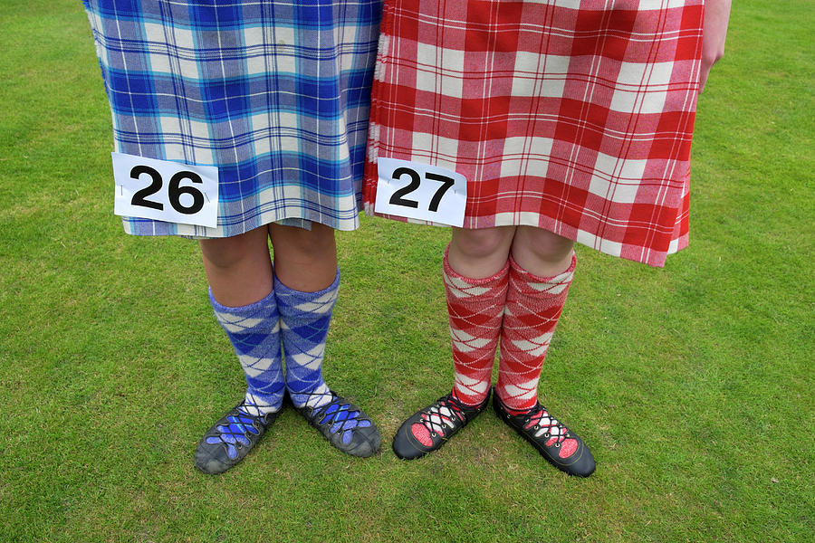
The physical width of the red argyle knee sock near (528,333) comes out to 0.09 metres.
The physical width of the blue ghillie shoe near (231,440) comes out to 0.09 metres.
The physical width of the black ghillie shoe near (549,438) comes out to 0.07 metres.
